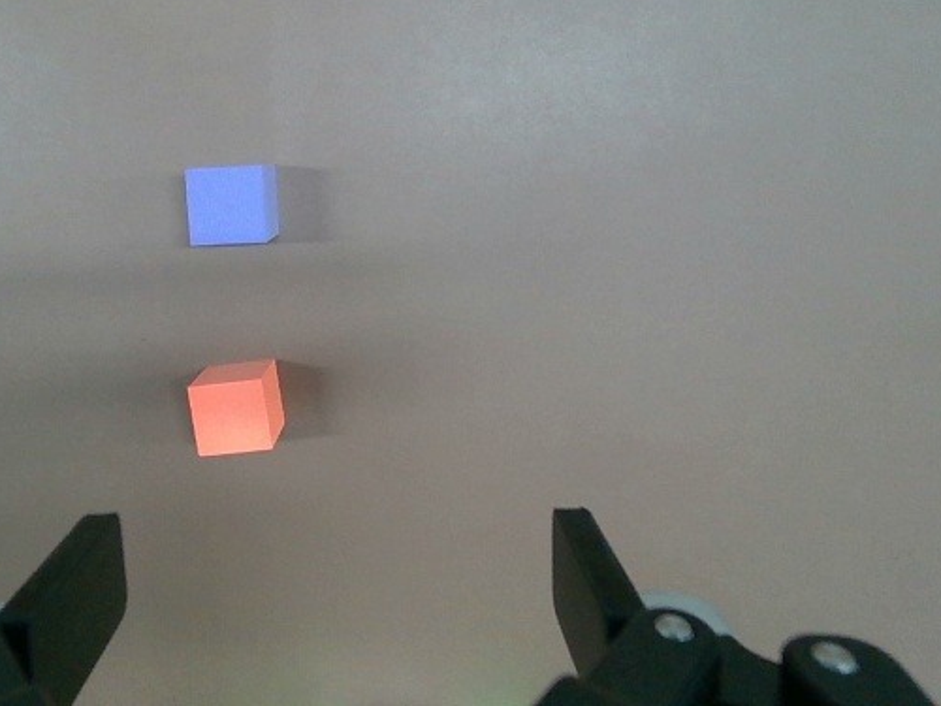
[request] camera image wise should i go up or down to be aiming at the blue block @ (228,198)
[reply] Up
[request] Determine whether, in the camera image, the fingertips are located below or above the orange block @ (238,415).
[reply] Below
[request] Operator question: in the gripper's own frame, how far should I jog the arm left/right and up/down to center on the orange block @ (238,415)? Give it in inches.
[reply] 4.1 inches left, then 4.6 inches down
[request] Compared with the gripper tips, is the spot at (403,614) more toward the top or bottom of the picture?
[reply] Bottom
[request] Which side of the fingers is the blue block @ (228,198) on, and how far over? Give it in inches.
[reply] 4.2 inches left
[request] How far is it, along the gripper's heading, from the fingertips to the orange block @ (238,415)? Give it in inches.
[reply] About 16.3 inches
